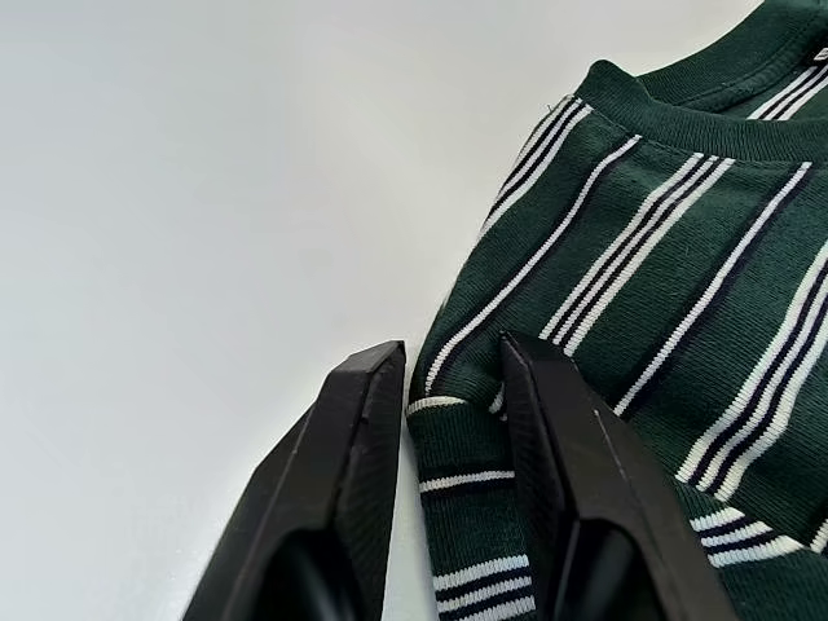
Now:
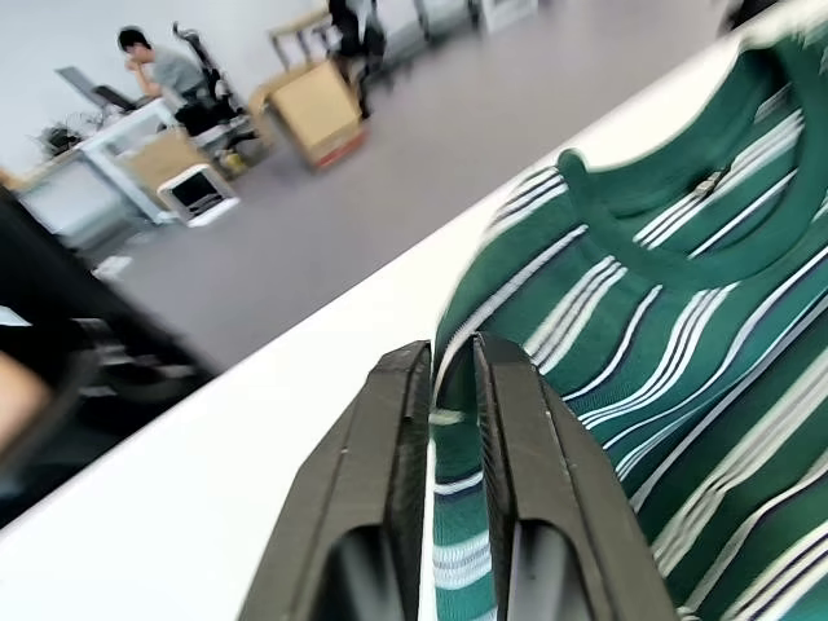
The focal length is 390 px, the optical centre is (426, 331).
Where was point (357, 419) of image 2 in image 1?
on the gripper
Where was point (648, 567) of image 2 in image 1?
on the gripper
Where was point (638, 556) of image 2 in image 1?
on the gripper
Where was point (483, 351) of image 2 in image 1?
on the gripper
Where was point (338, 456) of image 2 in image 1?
on the gripper
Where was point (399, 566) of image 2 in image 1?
on the gripper
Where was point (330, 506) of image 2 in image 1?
on the gripper
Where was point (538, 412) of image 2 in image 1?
on the gripper
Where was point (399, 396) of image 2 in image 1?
on the gripper
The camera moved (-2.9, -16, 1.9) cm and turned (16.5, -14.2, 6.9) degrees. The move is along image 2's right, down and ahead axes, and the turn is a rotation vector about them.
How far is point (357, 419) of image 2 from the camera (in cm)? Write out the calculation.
In image 1: it moves with the camera, so can't triangulate
Depth by eye ≈ 6.7 cm
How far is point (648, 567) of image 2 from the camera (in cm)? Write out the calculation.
In image 1: it moves with the camera, so can't triangulate
Depth by eye ≈ 5.1 cm
